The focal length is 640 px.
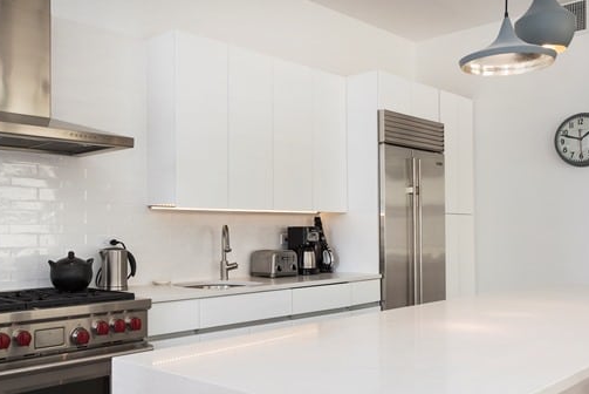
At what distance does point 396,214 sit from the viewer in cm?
477

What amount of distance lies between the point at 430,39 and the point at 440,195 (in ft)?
5.60

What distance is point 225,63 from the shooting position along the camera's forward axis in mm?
3947

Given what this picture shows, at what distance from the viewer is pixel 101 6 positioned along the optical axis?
368cm

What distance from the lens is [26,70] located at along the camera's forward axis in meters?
3.10

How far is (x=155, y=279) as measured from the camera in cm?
383

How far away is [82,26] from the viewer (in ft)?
11.7

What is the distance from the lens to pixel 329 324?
224cm

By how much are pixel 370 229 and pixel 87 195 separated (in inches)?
82.7

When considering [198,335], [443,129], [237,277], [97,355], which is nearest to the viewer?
[97,355]

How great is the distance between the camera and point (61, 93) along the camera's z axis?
11.4ft

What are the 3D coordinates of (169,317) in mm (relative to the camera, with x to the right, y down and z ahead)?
(-649, 621, 3242)

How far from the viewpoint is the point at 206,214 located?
13.7 feet

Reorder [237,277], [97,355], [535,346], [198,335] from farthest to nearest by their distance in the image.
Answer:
[237,277] → [198,335] → [97,355] → [535,346]

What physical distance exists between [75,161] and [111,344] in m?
1.10

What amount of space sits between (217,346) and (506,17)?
1793 mm

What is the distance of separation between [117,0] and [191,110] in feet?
2.54

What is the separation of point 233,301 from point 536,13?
2057 millimetres

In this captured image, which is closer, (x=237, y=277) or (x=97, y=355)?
(x=97, y=355)

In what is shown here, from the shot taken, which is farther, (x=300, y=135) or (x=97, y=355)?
(x=300, y=135)

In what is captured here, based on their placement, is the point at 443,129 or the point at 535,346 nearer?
the point at 535,346

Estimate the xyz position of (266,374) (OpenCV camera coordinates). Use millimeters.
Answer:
(-67, 421, 1488)

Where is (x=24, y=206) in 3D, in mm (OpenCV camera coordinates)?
(-1402, 51, 3246)
